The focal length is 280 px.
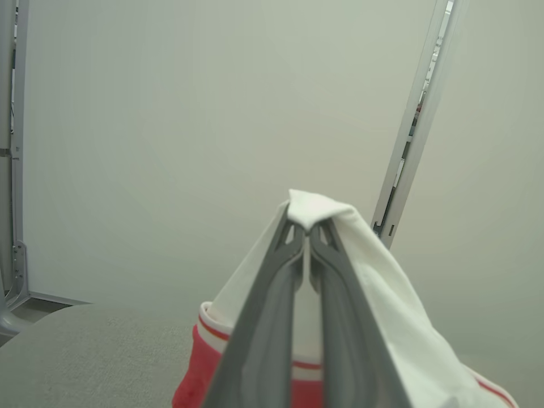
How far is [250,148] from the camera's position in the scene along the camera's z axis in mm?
745

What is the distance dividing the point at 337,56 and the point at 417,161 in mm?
357

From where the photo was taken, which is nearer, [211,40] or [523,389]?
[523,389]

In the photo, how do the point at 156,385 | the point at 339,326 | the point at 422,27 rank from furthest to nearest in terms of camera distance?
the point at 422,27 > the point at 156,385 > the point at 339,326

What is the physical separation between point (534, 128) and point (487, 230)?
1.054 ft

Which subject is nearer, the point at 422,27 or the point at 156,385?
the point at 156,385

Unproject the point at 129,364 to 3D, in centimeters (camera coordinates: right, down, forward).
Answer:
(-18.7, 21.1, 37.7)

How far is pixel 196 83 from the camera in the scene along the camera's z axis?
703 millimetres

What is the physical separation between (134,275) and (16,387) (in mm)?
537

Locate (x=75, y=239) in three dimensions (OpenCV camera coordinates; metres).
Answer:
(-0.559, 0.101, 0.825)

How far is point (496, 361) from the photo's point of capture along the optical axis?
0.504 meters

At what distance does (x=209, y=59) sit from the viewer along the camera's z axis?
0.688 metres

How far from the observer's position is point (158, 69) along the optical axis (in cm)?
69.7

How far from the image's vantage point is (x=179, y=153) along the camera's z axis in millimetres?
753

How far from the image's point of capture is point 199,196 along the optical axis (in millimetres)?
783

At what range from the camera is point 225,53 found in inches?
26.90

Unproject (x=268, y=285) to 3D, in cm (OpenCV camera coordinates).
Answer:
(-0.1, 2.0, 7.0)

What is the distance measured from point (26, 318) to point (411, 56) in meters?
1.277

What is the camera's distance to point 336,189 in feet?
2.517

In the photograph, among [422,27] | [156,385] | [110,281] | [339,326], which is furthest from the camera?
[110,281]

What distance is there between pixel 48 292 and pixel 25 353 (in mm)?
616

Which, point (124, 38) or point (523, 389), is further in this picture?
point (124, 38)

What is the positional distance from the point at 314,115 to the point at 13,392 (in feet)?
2.373
